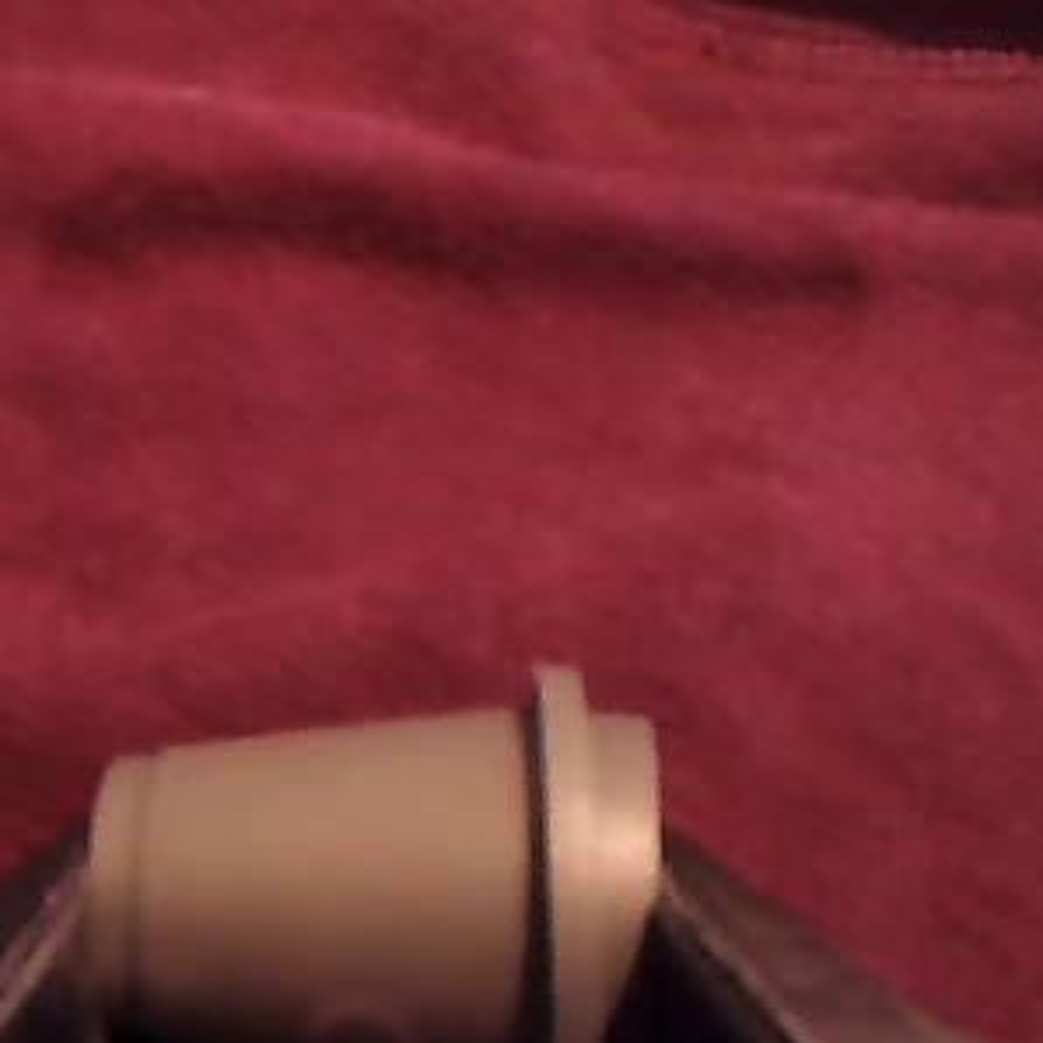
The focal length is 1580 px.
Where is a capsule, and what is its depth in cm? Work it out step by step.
Position in the image: (369, 890)
Edge pixels: (95, 801), (648, 912)
Size in pixels = sqrt((648 - 95)**2 + (912 - 801)**2) = 564 px
Actual size ~ 4.2 cm
Depth = focal length * actual size / size in pixels = 1580 * 4.2 / 564 = 11.8 cm
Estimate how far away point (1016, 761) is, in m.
0.156
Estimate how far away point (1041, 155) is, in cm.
19.5
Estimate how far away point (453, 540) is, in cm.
15.8
